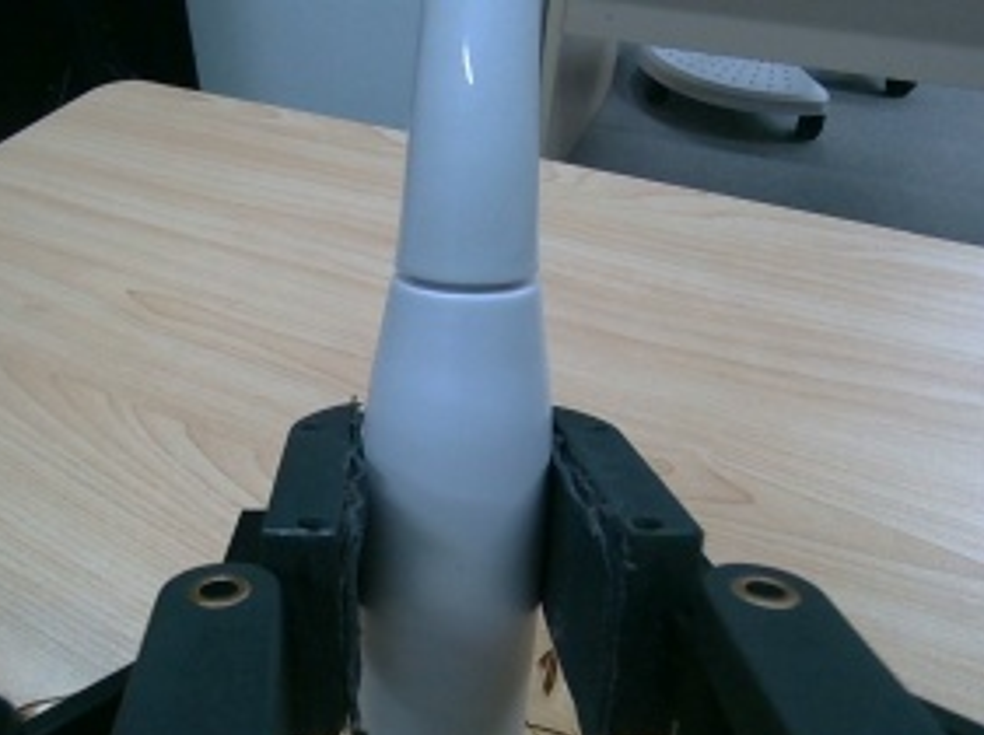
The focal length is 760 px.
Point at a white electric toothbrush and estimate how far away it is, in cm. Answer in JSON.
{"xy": [460, 386], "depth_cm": 8.6}
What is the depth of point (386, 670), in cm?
9.8
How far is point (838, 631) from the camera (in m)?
0.064
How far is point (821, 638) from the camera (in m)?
0.063
